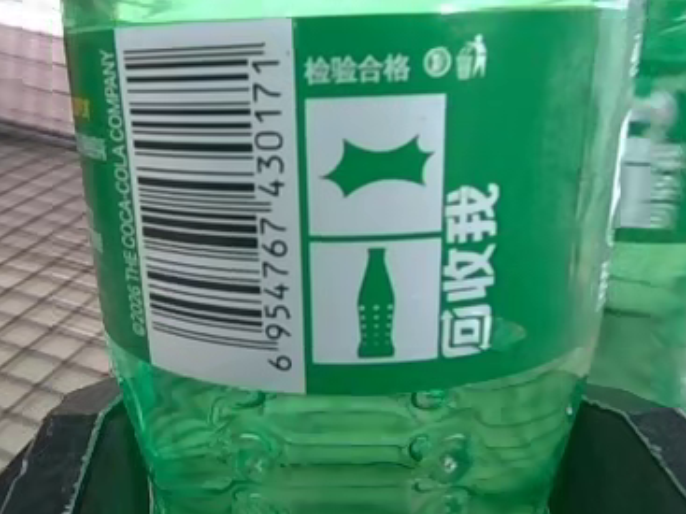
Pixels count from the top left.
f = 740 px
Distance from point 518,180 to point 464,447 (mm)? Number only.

25

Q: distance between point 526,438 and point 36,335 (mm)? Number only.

184

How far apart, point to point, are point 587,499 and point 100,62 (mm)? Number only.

68

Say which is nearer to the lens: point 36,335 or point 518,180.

point 518,180

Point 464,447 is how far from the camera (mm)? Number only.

69

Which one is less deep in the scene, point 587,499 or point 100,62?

point 100,62

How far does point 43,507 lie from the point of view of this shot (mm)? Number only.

64

